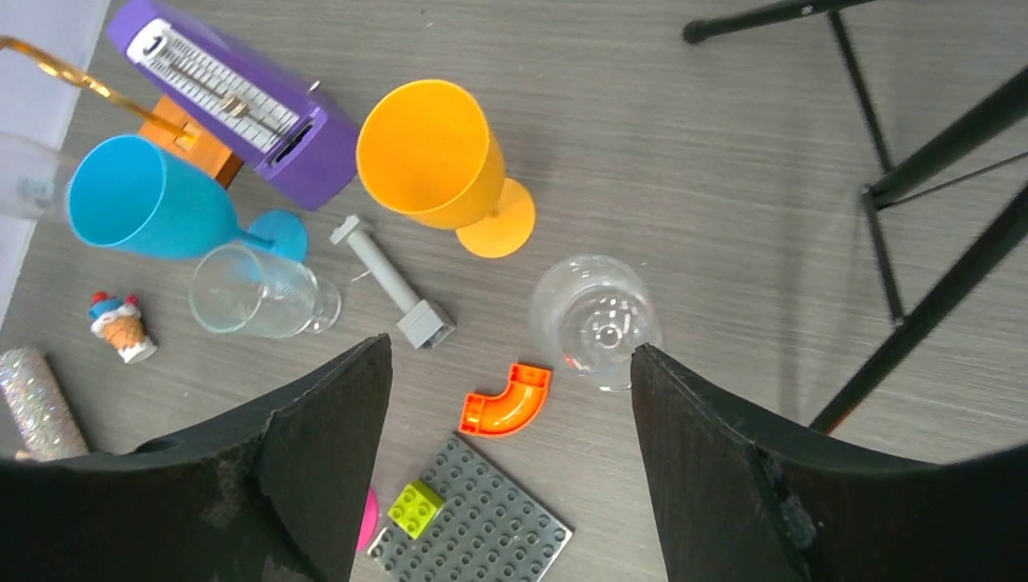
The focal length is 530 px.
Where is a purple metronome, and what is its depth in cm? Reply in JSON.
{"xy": [273, 118], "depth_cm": 43.1}
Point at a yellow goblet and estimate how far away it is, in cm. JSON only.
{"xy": [429, 157], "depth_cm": 37.7}
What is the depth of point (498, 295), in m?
0.460
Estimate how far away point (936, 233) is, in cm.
38.9
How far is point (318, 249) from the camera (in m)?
0.510
